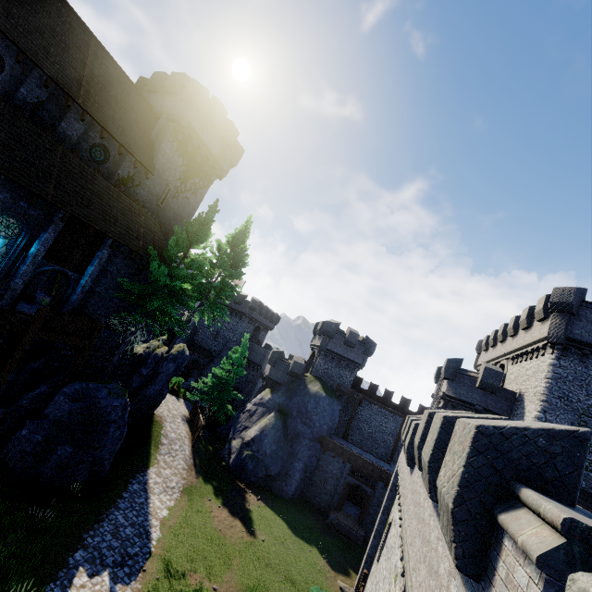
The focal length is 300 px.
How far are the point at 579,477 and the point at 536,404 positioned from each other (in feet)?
67.4

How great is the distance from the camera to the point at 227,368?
33375 mm

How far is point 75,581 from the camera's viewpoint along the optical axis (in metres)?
12.2

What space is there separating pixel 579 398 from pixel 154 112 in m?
36.7

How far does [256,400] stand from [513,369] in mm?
24834

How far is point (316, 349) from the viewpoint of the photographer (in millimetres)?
37500

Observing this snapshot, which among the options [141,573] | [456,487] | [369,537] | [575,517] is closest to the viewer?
[575,517]

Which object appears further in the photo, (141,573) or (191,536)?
(191,536)

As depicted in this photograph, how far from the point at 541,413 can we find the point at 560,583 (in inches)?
855

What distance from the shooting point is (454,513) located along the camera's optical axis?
394 centimetres

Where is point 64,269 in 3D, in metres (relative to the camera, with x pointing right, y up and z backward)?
(-13.23, 1.51, -16.91)

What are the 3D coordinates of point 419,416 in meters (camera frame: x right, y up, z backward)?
(7.64, -7.47, -18.31)

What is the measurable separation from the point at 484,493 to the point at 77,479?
67.9 ft

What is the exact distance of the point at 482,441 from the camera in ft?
13.5

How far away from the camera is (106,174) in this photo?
20.1m

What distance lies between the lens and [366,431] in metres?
34.7

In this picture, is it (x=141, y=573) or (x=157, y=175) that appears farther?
(x=157, y=175)

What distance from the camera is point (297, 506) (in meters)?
26.1

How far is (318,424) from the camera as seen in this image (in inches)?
1187

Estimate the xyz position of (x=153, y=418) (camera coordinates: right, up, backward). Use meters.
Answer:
(-12.52, -10.73, -25.92)

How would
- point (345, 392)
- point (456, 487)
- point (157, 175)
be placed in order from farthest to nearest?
1. point (345, 392)
2. point (157, 175)
3. point (456, 487)

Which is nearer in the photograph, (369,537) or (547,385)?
(547,385)

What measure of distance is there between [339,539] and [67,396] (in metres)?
22.6
